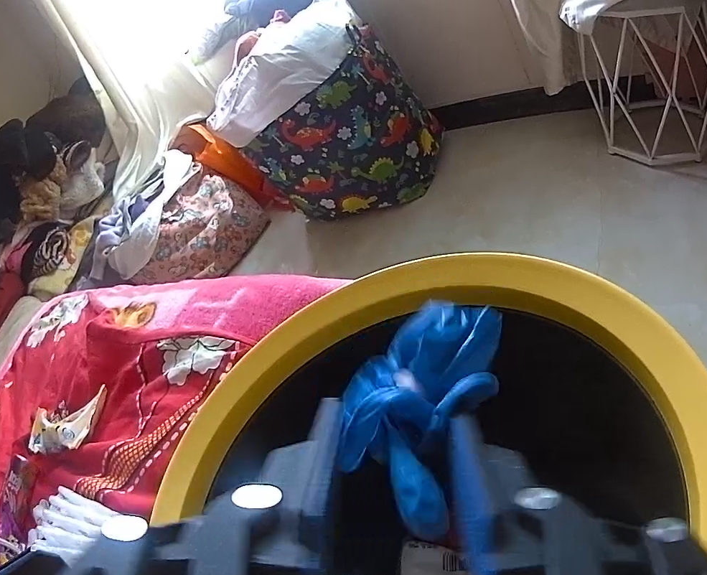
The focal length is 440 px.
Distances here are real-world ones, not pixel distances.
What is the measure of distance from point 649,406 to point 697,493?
47 millimetres

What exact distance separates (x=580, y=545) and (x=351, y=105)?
1.121 m

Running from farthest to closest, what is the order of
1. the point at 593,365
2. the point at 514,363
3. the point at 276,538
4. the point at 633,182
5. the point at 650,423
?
the point at 633,182 > the point at 514,363 > the point at 593,365 > the point at 650,423 > the point at 276,538

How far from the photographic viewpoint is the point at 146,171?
5.050 ft

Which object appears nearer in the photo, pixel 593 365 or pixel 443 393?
pixel 443 393

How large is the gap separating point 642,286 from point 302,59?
0.915 m

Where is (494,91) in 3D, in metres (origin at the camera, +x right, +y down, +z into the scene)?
(0.434, -0.626, 1.246)

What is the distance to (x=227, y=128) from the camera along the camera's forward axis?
107.9cm

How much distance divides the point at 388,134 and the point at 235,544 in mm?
1170

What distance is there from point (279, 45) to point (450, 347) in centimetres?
108.6

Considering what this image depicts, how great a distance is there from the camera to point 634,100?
1014mm

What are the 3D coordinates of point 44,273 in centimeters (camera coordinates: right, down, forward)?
(-126.7, -6.8, 147.0)

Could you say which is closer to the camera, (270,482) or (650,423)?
(270,482)

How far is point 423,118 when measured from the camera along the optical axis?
1.236m

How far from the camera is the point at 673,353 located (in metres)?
0.127

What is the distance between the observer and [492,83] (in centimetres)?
123.1

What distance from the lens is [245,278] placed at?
395 mm

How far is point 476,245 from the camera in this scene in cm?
101.4

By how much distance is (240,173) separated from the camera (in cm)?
163.2

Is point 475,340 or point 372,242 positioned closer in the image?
point 475,340

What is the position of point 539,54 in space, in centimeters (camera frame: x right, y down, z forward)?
(46.2, -60.7, 94.6)

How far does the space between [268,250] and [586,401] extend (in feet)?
4.598

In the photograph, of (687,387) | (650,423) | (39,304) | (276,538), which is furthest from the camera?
(39,304)
